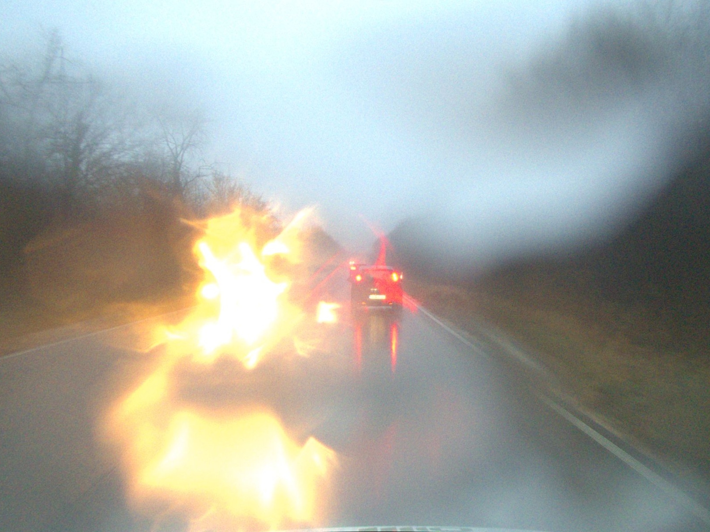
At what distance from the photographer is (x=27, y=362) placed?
10.9 m

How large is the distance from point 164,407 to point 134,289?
75.7 ft

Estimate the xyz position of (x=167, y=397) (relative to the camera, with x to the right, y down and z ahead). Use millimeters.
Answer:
(-2115, 1415, 8194)

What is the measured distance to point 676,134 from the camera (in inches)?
598

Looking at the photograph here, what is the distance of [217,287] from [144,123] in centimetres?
1310

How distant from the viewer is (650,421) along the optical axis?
22.5 feet

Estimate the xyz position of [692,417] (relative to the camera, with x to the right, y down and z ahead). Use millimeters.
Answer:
(3247, 1389, 6788)

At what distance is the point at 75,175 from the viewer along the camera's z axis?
32564mm

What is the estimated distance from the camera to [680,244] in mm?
15327

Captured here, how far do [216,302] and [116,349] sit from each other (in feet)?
31.8

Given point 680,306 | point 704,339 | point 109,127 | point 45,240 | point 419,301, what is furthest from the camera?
point 109,127

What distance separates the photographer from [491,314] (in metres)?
20.7

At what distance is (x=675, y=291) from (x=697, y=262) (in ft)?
9.41

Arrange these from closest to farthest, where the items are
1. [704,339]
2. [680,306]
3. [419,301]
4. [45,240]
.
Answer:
[704,339]
[680,306]
[419,301]
[45,240]

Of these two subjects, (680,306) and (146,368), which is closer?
(146,368)

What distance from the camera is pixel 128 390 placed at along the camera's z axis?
8626mm

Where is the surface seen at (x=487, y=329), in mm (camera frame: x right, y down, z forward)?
(3042, 1382, 16312)

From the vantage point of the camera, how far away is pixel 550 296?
27108 mm

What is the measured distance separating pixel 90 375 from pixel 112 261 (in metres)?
20.3

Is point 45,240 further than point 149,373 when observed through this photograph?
Yes

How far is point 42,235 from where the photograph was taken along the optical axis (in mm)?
22391

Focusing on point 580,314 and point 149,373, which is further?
point 580,314

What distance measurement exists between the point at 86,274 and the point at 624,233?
18.6m
